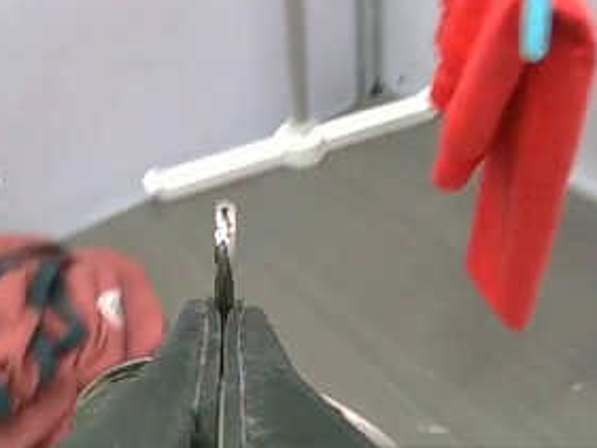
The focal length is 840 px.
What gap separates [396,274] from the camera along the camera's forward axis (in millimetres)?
791

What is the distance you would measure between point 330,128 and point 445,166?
1.559 feet

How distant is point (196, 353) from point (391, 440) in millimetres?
555

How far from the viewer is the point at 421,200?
881mm

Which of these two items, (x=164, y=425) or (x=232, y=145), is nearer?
(x=164, y=425)

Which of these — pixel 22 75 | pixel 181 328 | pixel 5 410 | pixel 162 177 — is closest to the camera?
pixel 181 328

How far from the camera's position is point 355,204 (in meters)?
0.881

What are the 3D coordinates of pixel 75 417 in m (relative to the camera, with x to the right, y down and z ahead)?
(-0.177, 0.154, 0.652)

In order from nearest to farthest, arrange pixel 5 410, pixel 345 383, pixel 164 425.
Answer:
pixel 164 425, pixel 5 410, pixel 345 383

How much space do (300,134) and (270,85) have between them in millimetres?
115

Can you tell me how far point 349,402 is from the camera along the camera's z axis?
0.674m

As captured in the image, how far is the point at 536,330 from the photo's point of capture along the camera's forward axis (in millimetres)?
726

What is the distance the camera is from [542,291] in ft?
2.498

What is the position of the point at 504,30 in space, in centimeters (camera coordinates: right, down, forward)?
(10.0, -9.5, 41.6)

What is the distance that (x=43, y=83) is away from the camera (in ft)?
2.784

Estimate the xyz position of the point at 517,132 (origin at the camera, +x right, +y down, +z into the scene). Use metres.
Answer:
(0.121, -0.051, 0.475)

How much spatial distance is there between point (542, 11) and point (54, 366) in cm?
46.6

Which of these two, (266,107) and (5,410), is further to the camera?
(266,107)

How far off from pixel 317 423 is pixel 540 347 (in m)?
0.655

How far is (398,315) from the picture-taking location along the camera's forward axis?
0.749m

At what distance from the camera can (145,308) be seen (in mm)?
758

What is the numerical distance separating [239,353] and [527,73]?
36.3 centimetres

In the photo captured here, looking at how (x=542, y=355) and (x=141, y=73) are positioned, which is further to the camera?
(x=141, y=73)
